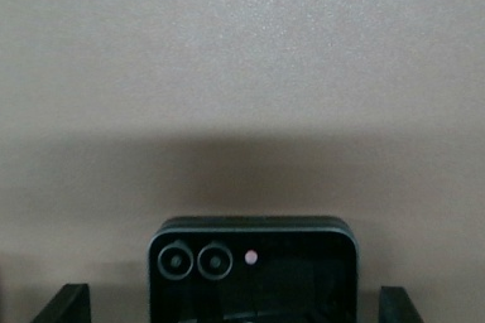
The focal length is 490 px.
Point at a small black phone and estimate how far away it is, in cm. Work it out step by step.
Pixel: (255, 293)
Endpoints: (150, 313), (356, 313)
Size in the image = 356 - 150 = 206 px
Actual size ≈ 6.9 cm
Depth = focal length × actual size / size in the image = 490 × 6.9 / 206 = 16.4 cm
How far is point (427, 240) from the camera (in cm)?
18.0
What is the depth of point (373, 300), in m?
0.181
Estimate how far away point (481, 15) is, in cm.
17.3
